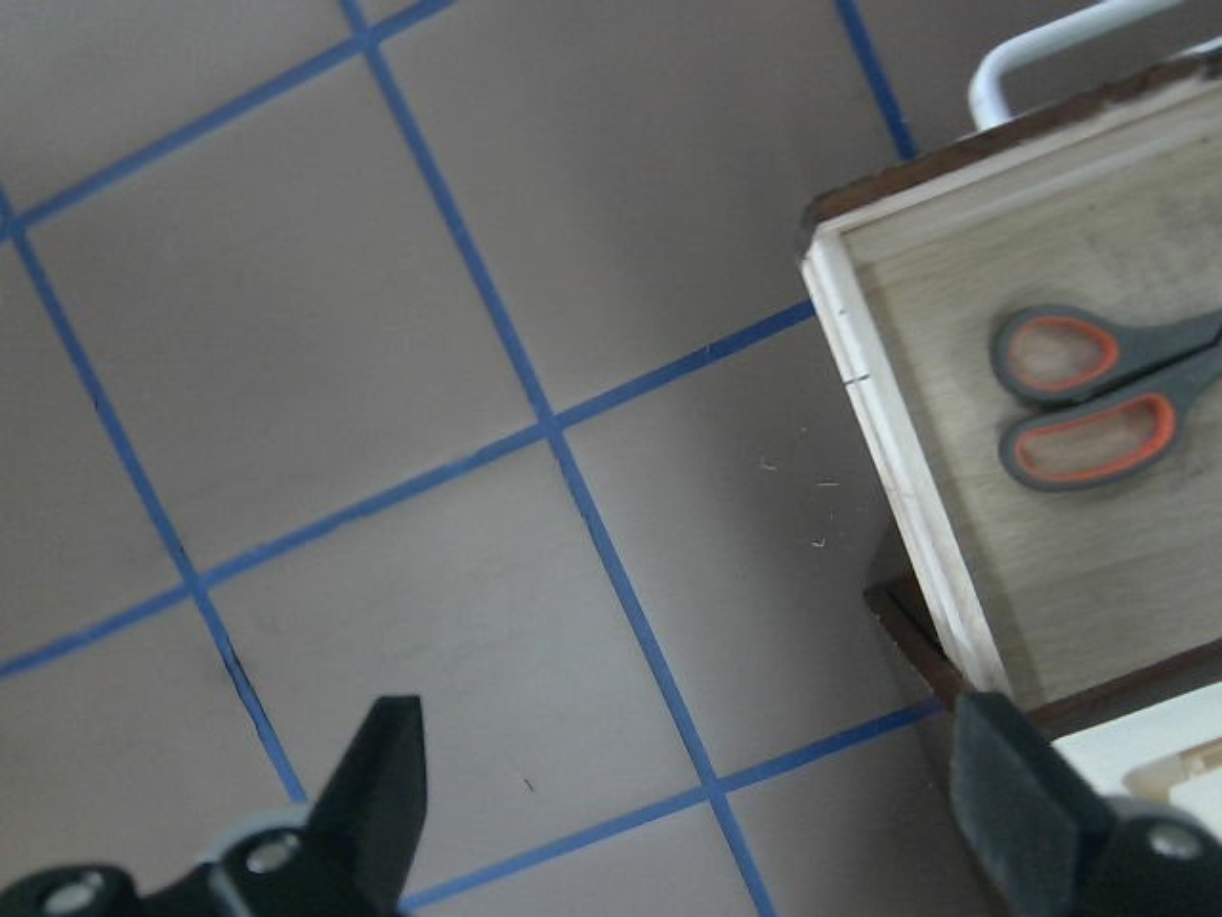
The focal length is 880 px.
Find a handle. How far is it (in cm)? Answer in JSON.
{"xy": [1058, 354], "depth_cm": 36.2}
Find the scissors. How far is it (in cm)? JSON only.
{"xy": [1121, 383], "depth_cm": 36.3}
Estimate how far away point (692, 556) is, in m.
0.50
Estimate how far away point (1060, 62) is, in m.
0.47
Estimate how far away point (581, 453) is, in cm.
50.4
